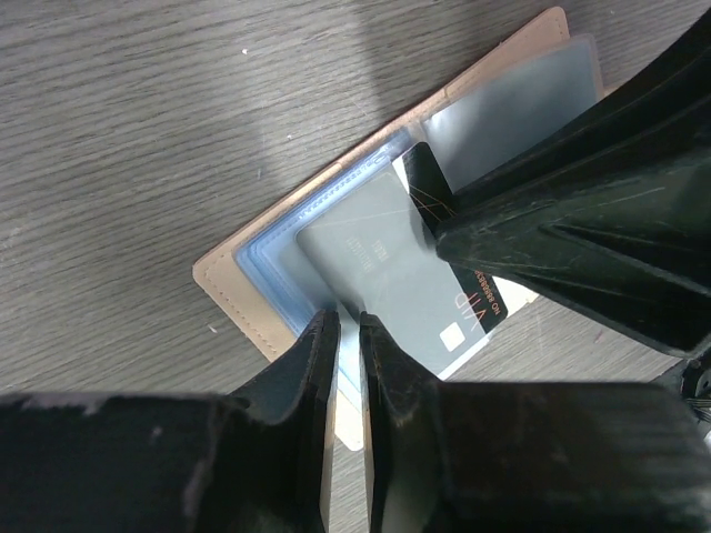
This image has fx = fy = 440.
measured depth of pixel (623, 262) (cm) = 12
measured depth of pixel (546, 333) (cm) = 22
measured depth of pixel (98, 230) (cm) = 12
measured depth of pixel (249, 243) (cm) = 14
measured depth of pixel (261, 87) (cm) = 12
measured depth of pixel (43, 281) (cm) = 12
